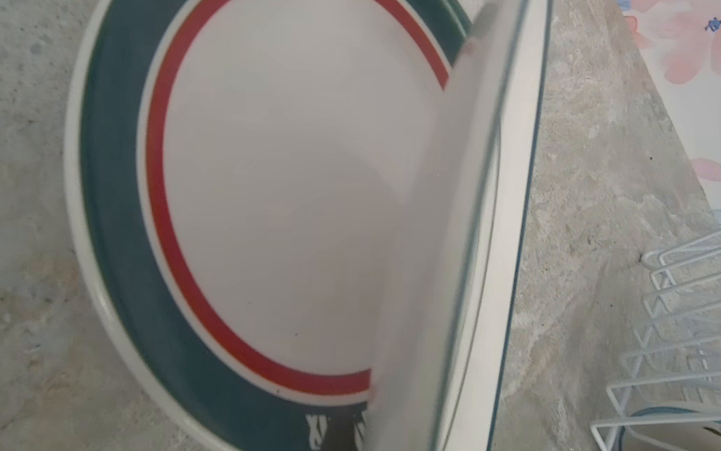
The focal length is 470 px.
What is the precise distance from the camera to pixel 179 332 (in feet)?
0.466

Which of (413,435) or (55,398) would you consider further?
(55,398)

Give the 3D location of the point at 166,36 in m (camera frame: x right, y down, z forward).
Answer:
(-0.059, -0.055, 0.141)

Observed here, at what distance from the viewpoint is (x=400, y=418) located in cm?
7.0

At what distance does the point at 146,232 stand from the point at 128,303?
0.81 inches

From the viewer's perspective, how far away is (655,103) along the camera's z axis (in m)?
0.448

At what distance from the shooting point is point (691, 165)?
492mm

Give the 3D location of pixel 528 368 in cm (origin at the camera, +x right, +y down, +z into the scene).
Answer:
(9.5, 7.3, 27.4)

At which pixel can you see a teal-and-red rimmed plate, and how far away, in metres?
(274,170), 0.176 metres

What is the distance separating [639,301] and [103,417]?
0.376m

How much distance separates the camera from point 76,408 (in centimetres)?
13.9

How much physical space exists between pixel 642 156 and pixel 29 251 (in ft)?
1.463

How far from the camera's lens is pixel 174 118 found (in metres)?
0.150

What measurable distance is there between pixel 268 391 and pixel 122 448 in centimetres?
4.3

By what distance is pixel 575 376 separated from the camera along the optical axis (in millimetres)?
306

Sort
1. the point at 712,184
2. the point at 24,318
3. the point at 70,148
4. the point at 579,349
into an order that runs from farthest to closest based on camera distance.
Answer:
the point at 712,184 > the point at 579,349 > the point at 24,318 > the point at 70,148

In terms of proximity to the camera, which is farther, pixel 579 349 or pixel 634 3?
pixel 634 3

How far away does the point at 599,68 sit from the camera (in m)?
0.376
